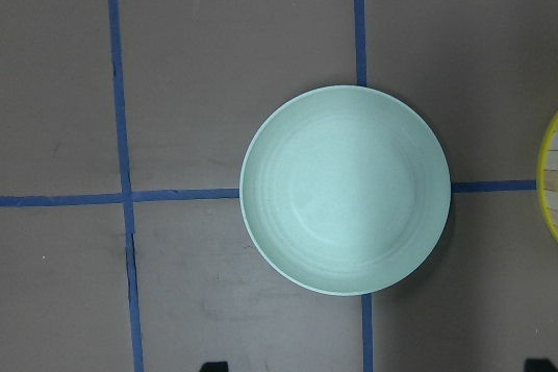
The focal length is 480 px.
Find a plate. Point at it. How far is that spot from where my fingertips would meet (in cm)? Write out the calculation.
Where the fingertips would meet: at (373, 371), depth ≈ 16.0 cm
Plate: at (346, 188), depth ≈ 48.0 cm
Forward = object depth − fingertip depth = 48.0 − 16.0 = 32.0 cm
Right of the fingertips ≈ -0.3 cm
Down from the fingertips ≈ -6.6 cm
Straight-line distance = √(forward² + right² + down²) = √(32.0² + (-0.3)² + (-6.6)²) = 32.7 cm
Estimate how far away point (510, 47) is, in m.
0.46
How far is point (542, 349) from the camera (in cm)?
48.9
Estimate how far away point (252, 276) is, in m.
0.50
